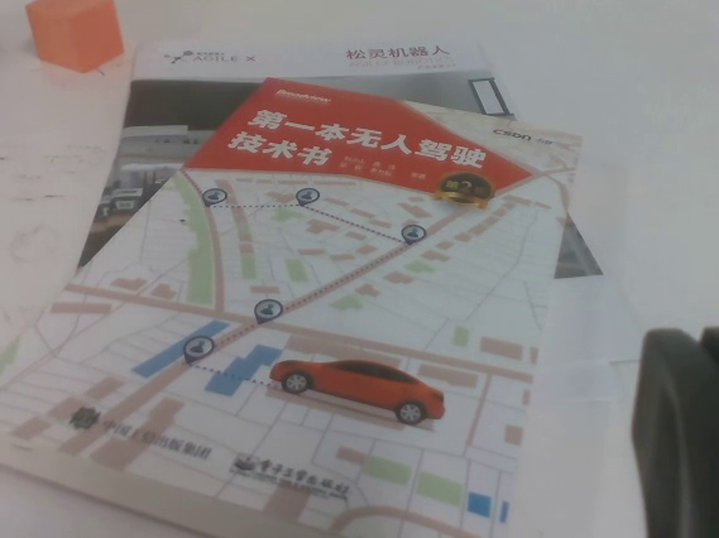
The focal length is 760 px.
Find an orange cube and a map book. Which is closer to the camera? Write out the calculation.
Orange cube: pixel (76, 27), depth ≈ 44.8 cm
Map book: pixel (330, 298), depth ≈ 30.1 cm
Comparison: 30.1 < 44.8
Closer: map book
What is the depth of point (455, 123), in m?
0.406
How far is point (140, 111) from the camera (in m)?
0.425
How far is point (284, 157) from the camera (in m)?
0.372
